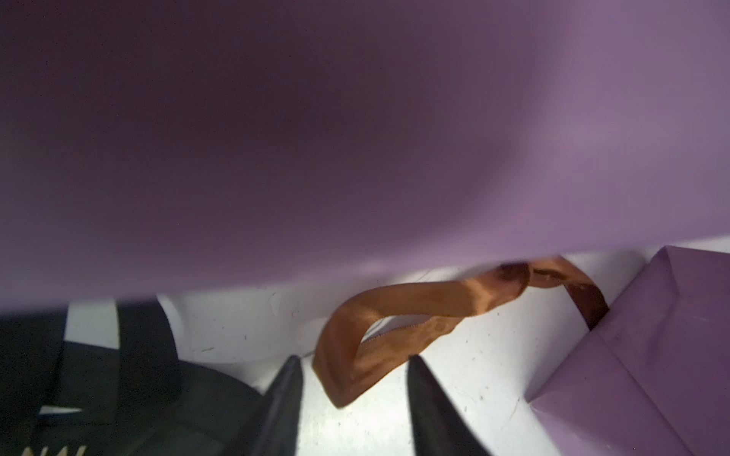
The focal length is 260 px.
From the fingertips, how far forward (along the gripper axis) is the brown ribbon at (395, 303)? 45 mm.
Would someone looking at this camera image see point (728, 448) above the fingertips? No.
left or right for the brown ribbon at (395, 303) Right.
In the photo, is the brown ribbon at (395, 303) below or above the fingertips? Above.
